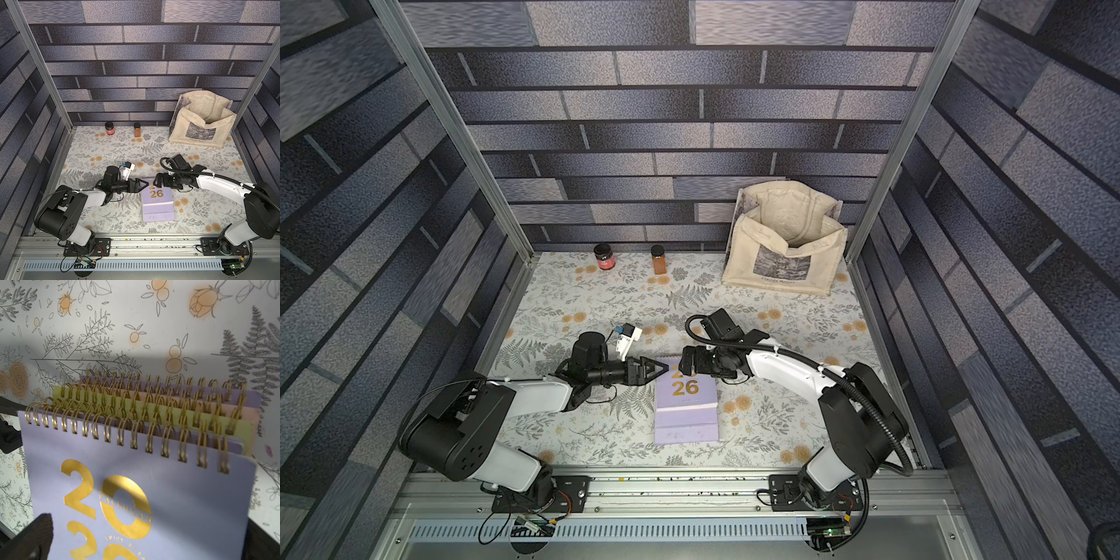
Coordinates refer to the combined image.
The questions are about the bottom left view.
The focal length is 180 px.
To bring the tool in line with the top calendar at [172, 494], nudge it right.
